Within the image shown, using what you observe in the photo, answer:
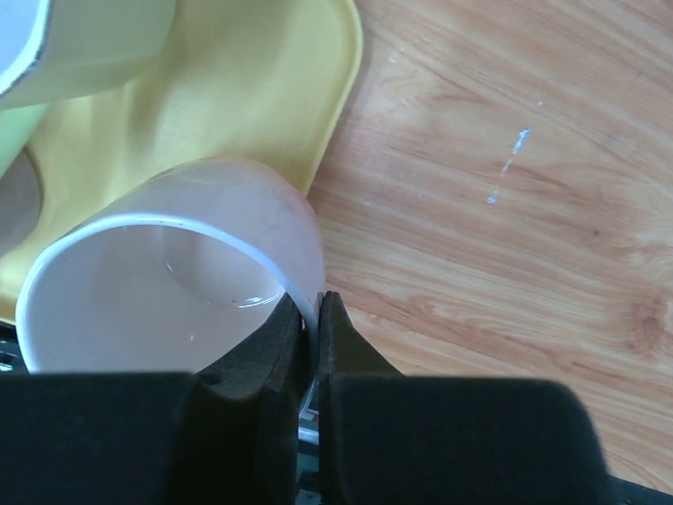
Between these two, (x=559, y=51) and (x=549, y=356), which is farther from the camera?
(x=549, y=356)

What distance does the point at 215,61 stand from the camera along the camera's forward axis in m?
0.191

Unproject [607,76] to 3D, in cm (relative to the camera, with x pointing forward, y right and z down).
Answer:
(20.3, 13.1, -8.5)

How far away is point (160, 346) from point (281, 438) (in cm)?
11.3

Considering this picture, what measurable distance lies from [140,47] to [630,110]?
0.225 m

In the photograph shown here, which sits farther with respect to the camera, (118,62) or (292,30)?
(292,30)

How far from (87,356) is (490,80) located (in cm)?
20.5

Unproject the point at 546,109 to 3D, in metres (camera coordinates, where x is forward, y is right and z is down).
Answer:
(0.208, 0.104, -0.071)

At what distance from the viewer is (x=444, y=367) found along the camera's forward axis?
263 mm

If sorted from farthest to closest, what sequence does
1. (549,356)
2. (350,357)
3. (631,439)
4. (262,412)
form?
(631,439) > (549,356) > (350,357) > (262,412)

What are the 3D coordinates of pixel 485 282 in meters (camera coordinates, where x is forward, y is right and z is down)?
(0.242, 0.085, 0.017)

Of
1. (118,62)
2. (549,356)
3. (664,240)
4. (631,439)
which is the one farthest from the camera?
(631,439)

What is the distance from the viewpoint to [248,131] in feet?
0.667

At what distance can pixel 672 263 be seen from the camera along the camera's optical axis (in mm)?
243

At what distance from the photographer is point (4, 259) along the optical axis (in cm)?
22.3

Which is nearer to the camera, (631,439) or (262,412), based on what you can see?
(262,412)

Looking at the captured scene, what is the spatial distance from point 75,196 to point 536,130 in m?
0.237

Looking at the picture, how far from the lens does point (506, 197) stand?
224mm

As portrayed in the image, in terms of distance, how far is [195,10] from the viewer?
183 mm

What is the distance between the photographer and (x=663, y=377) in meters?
0.273

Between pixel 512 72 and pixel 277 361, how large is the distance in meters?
0.185

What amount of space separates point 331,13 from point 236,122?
0.065 m

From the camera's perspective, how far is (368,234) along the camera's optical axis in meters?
0.228
